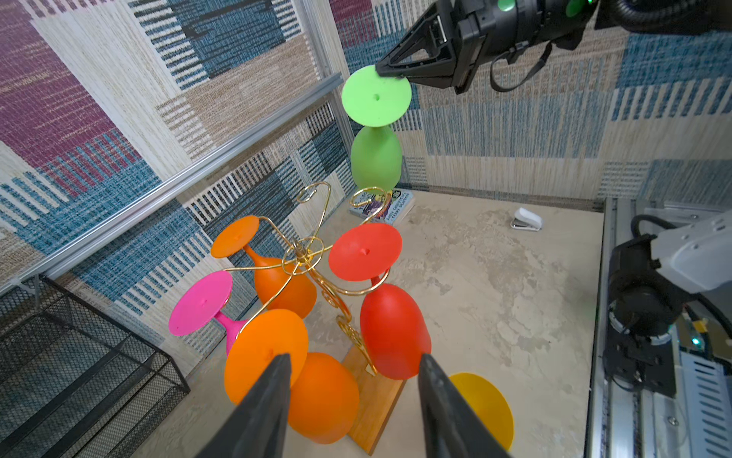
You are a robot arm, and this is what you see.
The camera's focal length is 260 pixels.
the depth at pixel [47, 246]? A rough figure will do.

45 centimeters

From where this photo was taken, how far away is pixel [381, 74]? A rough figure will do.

28 centimeters

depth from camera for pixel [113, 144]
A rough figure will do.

49 centimeters

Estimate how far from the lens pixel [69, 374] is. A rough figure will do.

50 centimeters

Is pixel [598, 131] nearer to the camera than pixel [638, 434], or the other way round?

pixel [638, 434]

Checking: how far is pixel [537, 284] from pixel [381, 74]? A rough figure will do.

50 centimeters

